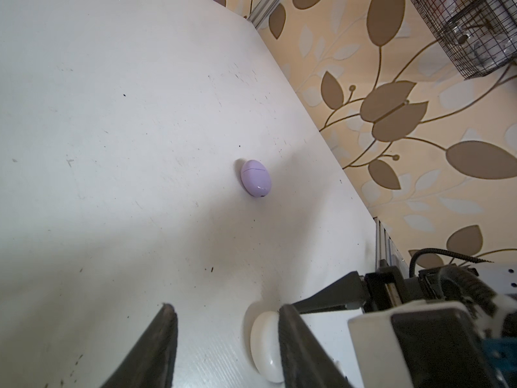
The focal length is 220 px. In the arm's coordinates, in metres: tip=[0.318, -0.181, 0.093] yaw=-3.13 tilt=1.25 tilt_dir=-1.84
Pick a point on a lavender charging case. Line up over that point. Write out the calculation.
Lavender charging case: pixel (254, 173)
Where the gripper would land: (152, 337)
Error right in the picture ≈ 0.087 m
Error up in the picture ≈ 0.173 m
Picture right, in the arm's axes = (cos(yaw), sin(yaw)) = (cos(-3.13), sin(-3.13)) = (-1.000, -0.012)
Picture up, in the arm's axes = (-sin(yaw), cos(yaw)) = (0.012, -1.000)
Move = error right × picture right + error up × picture up = 0.087 × (-1.000, -0.012) + 0.173 × (0.012, -1.000) = (-0.085, -0.174) m
New position = tip + move = (0.318, -0.181) + (-0.085, -0.174) = (0.233, -0.355) m
Length of the move = √((-0.085)² + (-0.174)²) = 0.194 m
Lined up before moving (within 0.02 m)? 0.194 ≥ 0.02, so no
